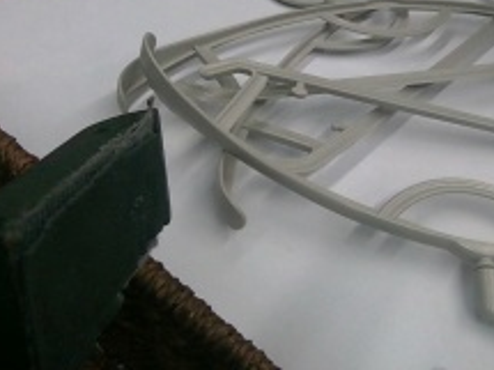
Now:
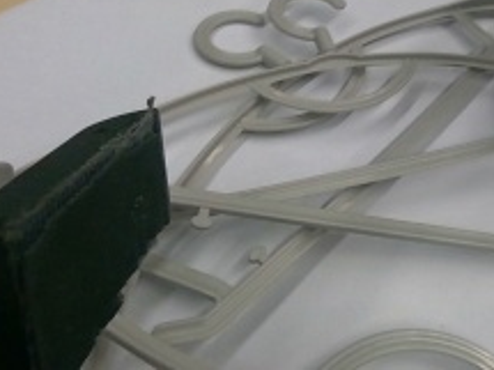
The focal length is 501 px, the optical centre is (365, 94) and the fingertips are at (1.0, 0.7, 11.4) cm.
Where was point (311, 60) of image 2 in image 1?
[367, 0]
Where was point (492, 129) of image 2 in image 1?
out of view
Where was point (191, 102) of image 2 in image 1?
[272, 22]
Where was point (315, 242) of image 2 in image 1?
[384, 120]
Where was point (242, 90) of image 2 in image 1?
[313, 17]
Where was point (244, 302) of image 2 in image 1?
[332, 153]
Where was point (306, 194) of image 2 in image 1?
[377, 86]
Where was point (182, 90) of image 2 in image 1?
[264, 14]
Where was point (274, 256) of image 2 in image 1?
[352, 127]
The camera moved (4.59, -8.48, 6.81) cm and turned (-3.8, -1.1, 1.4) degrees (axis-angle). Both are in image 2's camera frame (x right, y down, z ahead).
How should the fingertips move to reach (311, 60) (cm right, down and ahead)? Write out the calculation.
In image 1: (367, 0)
Lens distortion: small
With the camera's turn undone = (367, 0) rotated by (3.8, 1.1, -1.4) degrees = (374, -35)
Shift in y = -35 - 60 = -95 px
Pixels from centre = -35 - 94 = -129 px
Depth = (focal length * move down - pixels from centre * move ahead) / shift = (501 * (-8.48) - (-129) * 6.81) / (-95) = (-4248.48 - (-878.49)) / (-95) = -3369.99 / (-95) = 35.5 cm
Right of the camera = (x - centre x) * depth / focal length = (311 - 365) * 35.5 / 501 = -3.8 cm
Down from the camera = (y - centre y) * depth / focal length = (60 - 94) * 35.5 / 501 = -2.4 cm
From the fingertips = (right, down, depth) - fingertips = (-3.8, -2.4, 35.5) - (1.0, 0.7, 11.4) = (-4.8, -3.1, 24.1) cm
Between the fingers? no
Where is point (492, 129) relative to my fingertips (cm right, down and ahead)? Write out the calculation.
In image 1: out of view, so can't triangulate
Estimated depth ≈ 36.5 cm
Right of the camera = (x - centre x) * depth / focal length = (492 - 365) * 36.5 / 501 = 9.3 cm
Down from the camera = (y - centre y) * depth / focal length = (129 - 94) * 36.5 / 501 = 2.5 cm
From the fingertips = (right, down, depth) - fingertips = (9.3, 2.5, 36.5) - (1.0, 0.7, 11.4) = (8.3, 1.8, 25.1) cm
Between the fingers? no
